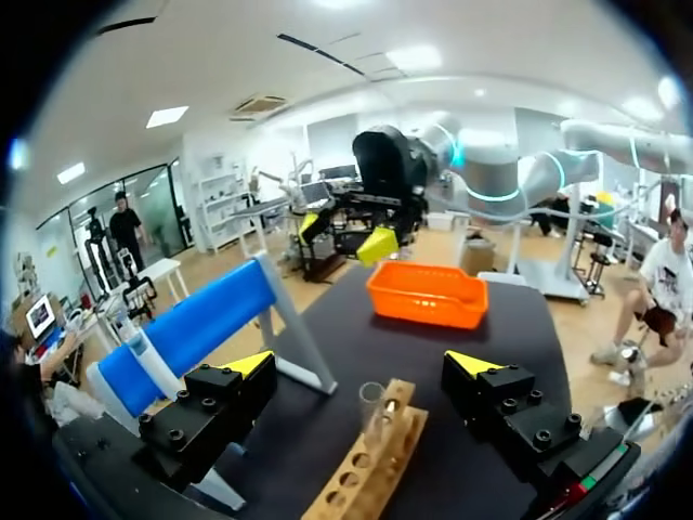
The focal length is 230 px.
Operator: Can you tell how far the surface at (354, 262) is from the camera? No need to be exact. Answer in a sentence.
Robot: The z-distance from the camera to the surface at (354, 262) is 277 centimeters.
Operator: Could you estimate how far the surface at (328, 93) is from the camera? No need to be exact. Answer in a sentence.
Robot: The distance from the camera to the surface at (328, 93) comes out to 319 centimeters.
Operator: Ranking the surface at (318, 143) and the surface at (277, 216) by distance from the camera, which comes out farther? Answer in a sentence.
Robot: Of the surface at (318, 143) and the surface at (277, 216), the camera is farther from the surface at (318, 143).
Operator: What's the depth to the surface at (383, 273)? No need to be exact. Answer in a sentence.
Robot: Along the camera's viewing axis, the surface at (383, 273) is 64 centimeters out.
Operator: is the camera less than 100 centimeters away from the surface at (412, 94)
Robot: no
